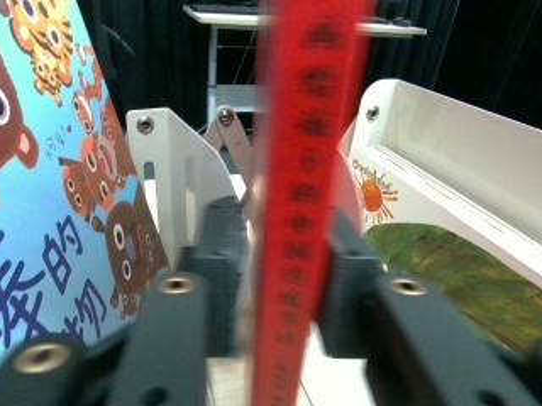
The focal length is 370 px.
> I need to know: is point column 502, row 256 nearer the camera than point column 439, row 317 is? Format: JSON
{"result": false}
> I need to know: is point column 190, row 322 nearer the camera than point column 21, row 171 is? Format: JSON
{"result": true}
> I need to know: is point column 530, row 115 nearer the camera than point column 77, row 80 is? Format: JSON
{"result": false}
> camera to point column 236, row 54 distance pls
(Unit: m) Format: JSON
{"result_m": 1.986}
